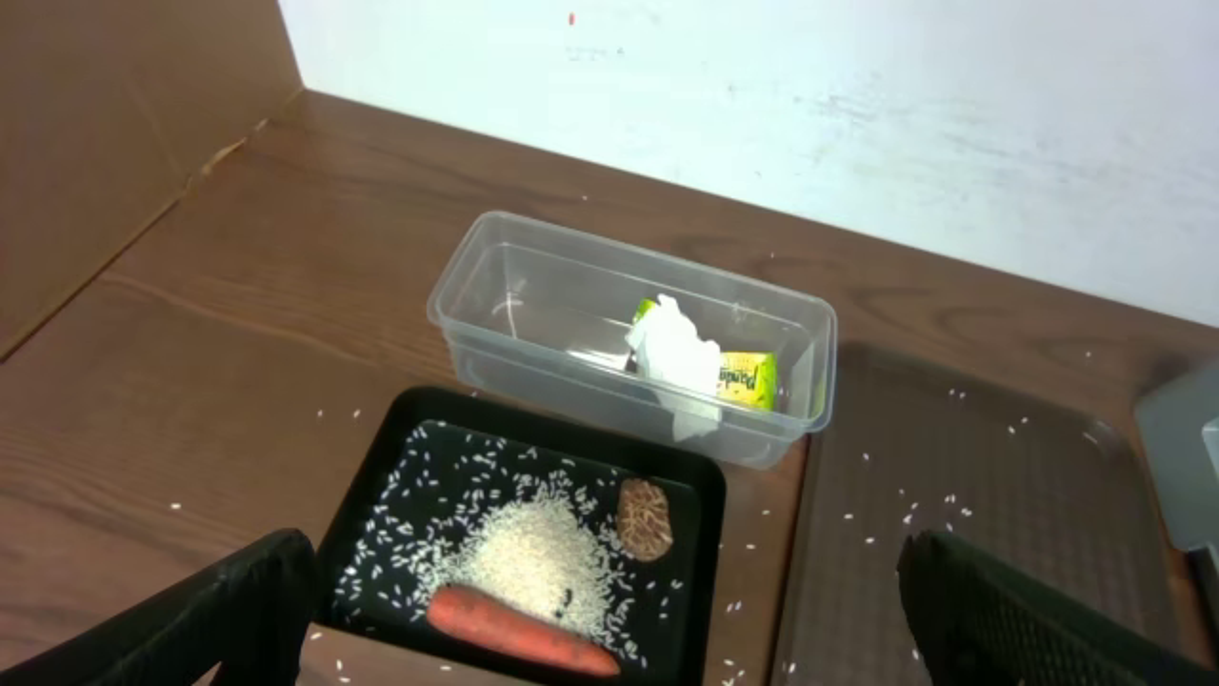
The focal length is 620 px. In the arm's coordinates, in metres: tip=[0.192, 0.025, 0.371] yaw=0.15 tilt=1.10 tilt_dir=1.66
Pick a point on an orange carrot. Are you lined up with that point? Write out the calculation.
Orange carrot: at (467, 616)
Where the gripper would land if lowered vertically: below the picture
Offset right in the picture ≈ -0.053 m
Offset up in the picture ≈ 0.071 m
Picture right, in the arm's axes = (cos(yaw), sin(yaw)) = (cos(0.15), sin(0.15)) = (0.989, 0.149)
Picture up, in the arm's axes = (-sin(yaw), cos(yaw)) = (-0.149, 0.989)
Move = offset right × picture right + offset up × picture up = -0.053 × (0.989, 0.149) + 0.071 × (-0.149, 0.989) = (-0.063, 0.062) m
Goal = tip + move = (0.192, 0.025) + (-0.063, 0.062) = (0.129, 0.087) m
Distance to move = √((-0.063)² + 0.062²) = 0.088 m
Lined up (within 0.02 m)? 0.088 ≥ 0.02, so no
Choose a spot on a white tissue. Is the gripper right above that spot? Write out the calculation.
White tissue: at (675, 359)
Where the gripper would land if lowered vertically: below the picture
Offset right in the picture ≈ 0.095 m
Offset up in the picture ≈ 0.283 m
Picture right, in the arm's axes = (cos(yaw), sin(yaw)) = (cos(0.15), sin(0.15)) = (0.989, 0.149)
Picture up, in the arm's axes = (-sin(yaw), cos(yaw)) = (-0.149, 0.989)
Move = offset right × picture right + offset up × picture up = 0.095 × (0.989, 0.149) + 0.283 × (-0.149, 0.989) = (0.052, 0.294) m
Goal = tip + move = (0.192, 0.025) + (0.052, 0.294) = (0.244, 0.319) m
Distance to move = √(0.052² + 0.294²) = 0.299 m
Lined up (within 0.02 m)? 0.299 ≥ 0.02, so no
